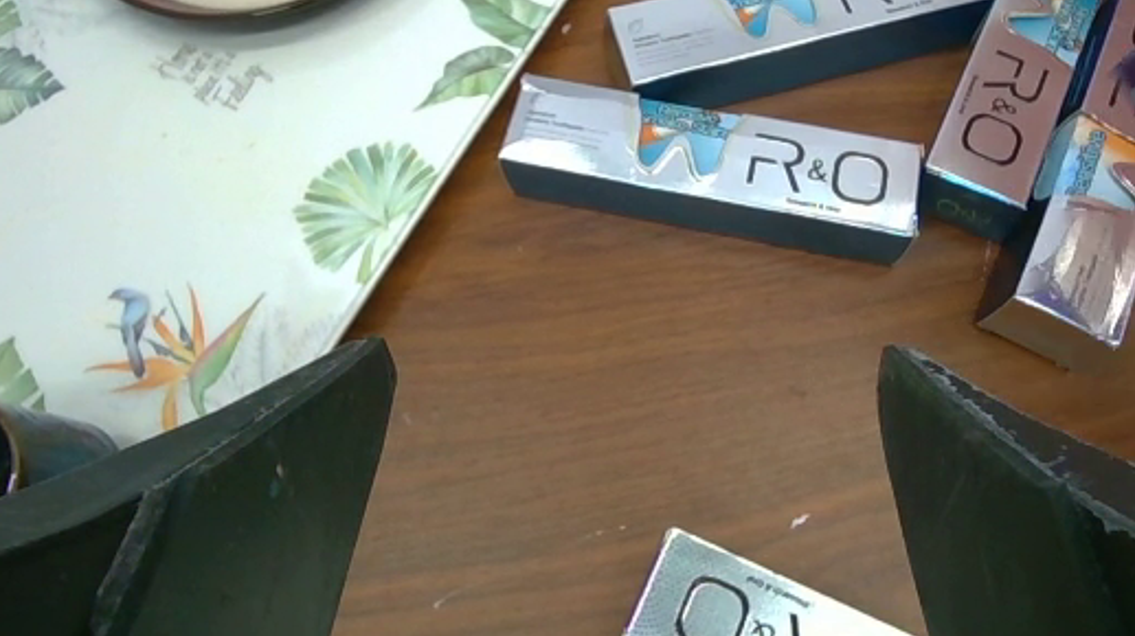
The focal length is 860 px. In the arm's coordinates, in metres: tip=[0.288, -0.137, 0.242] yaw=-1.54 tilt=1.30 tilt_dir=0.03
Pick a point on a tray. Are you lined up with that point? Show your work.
Tray: at (194, 196)
Where the gripper would land, going straight down: (663, 530)
Gap right in the picture ≈ -0.225 m
Gap up in the picture ≈ 0.152 m
Picture right, in the arm's axes = (cos(yaw), sin(yaw)) = (cos(-1.54), sin(-1.54)) = (0.031, -1.000)
Picture up, in the arm's axes = (-sin(yaw), cos(yaw)) = (1.000, 0.031)
Move = gap right × picture right + gap up × picture up = -0.225 × (0.031, -1.000) + 0.152 × (1.000, 0.031) = (0.145, 0.230) m
New position = tip + move = (0.288, -0.137) + (0.145, 0.230) = (0.433, 0.093) m
Distance to move = √(0.145² + 0.230²) = 0.272 m
Lined up (within 0.02 m)? 0.272 ≥ 0.02, so no
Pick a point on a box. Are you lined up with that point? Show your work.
Box: at (769, 180)
Where the gripper would land, going straight down: (663, 530)
Gap right in the picture ≈ 0.047 m
Gap up in the picture ≈ 0.140 m
Picture right, in the arm's axes = (cos(yaw), sin(yaw)) = (cos(-1.54), sin(-1.54)) = (0.031, -1.000)
Picture up, in the arm's axes = (-sin(yaw), cos(yaw)) = (1.000, 0.031)
Move = gap right × picture right + gap up × picture up = 0.047 × (0.031, -1.000) + 0.140 × (1.000, 0.031) = (0.141, -0.043) m
New position = tip + move = (0.288, -0.137) + (0.141, -0.043) = (0.429, -0.180) m
Distance to move = √(0.141² + (-0.043)²) = 0.147 m
Lined up (within 0.02 m)? 0.147 ≥ 0.02, so no
